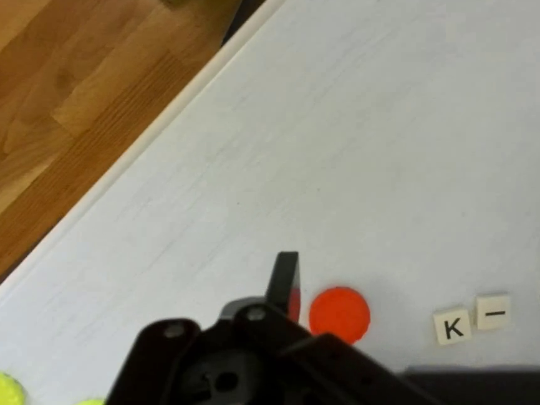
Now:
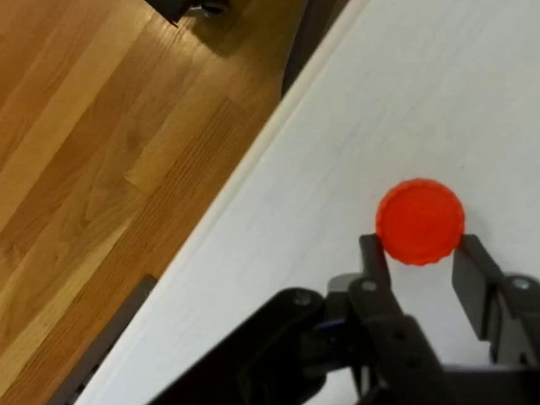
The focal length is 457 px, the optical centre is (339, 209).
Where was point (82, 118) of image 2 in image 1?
[9, 45]
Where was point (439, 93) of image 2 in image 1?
[305, 123]
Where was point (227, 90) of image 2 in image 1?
[170, 43]
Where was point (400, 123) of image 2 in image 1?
[269, 143]
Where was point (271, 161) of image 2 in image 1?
[150, 157]
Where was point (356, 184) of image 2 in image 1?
[225, 188]
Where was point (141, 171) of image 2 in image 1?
[69, 111]
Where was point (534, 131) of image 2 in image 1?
[382, 167]
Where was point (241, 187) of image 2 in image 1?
[120, 176]
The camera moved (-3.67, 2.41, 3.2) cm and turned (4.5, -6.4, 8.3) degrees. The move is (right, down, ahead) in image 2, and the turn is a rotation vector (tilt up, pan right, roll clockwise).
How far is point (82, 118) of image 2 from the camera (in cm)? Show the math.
In image 1: (9, 45)
Lens distortion: small
Corrected for the turn = (9, 45) rotated by (-4.5, 6.4, -8.3) degrees = (71, 135)
Shift in y = 135 - 118 = 17 px
Pixels from centre = 135 - 209 = -74 px
Depth = (focal length * move down - pixels from centre * move ahead) / shift = (457 * 2.41 - (-74) * 3.2) / 17 = (1101.37 - (-236.8)) / 17 = 1338.17 / 17 = 78.7 cm
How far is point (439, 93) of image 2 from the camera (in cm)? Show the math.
In image 1: (305, 123)
Lens distortion: small
Corrected for the turn = (305, 123) rotated by (-4.5, 6.4, -8.3) degrees = (347, 162)
Shift in x = 347 - 439 = -92 px
Pixels from centre = 347 - 339 = 8 px
Depth = (focal length * move right - pixels from centre * move ahead) / shift = (457 * (-3.67) - 8 * 3.2) / (-92) = (-1677.19 - 25.6) / (-92) = -1702.79 / (-92) = 18.5 cm
